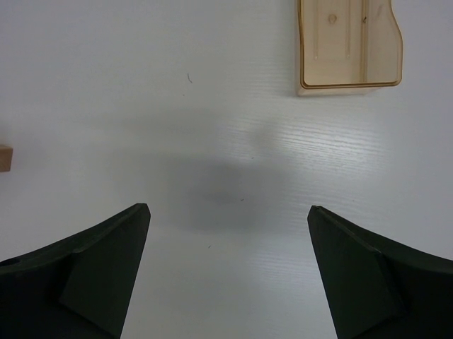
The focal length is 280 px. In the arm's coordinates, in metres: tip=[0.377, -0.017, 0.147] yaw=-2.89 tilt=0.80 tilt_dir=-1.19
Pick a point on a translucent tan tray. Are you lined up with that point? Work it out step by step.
Translucent tan tray: pixel (350, 52)
Spot straight below the gripper: (246, 182)
Offset right in the picture ≈ 0.106 m
Offset up in the picture ≈ 0.134 m
Picture right, in the arm's axes = (cos(yaw), sin(yaw)) = (cos(-2.89), sin(-2.89)) = (-0.969, -0.249)
Picture up, in the arm's axes = (-sin(yaw), cos(yaw)) = (0.249, -0.969)
Move = offset right * picture right + offset up * picture up = 0.106 * (-0.969, -0.249) + 0.134 * (0.249, -0.969) = (-0.069, -0.156) m
Goal = tip + move = (0.377, -0.017) + (-0.069, -0.156) = (0.308, -0.173) m
Distance to move = sqrt((-0.069)^2 + (-0.156)^2) = 0.171 m
Lined up (within 0.02 m)? 0.171 >= 0.02, so no
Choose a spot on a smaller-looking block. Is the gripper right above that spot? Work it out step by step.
Smaller-looking block: pixel (5, 150)
Spot straight below the gripper: (246, 182)
Offset right in the picture ≈ -0.287 m
Offset up in the picture ≈ 0.037 m
Picture right, in the arm's axes = (cos(yaw), sin(yaw)) = (cos(-2.89), sin(-2.89)) = (-0.969, -0.249)
Picture up, in the arm's axes = (-sin(yaw), cos(yaw)) = (0.249, -0.969)
Move = offset right * picture right + offset up * picture up = -0.287 * (-0.969, -0.249) + 0.037 * (0.249, -0.969) = (0.287, 0.036) m
Goal = tip + move = (0.377, -0.017) + (0.287, 0.036) = (0.664, 0.019) m
Distance to move = sqrt(0.287^2 + 0.036^2) = 0.289 m
Lined up (within 0.02 m)? 0.289 >= 0.02, so no
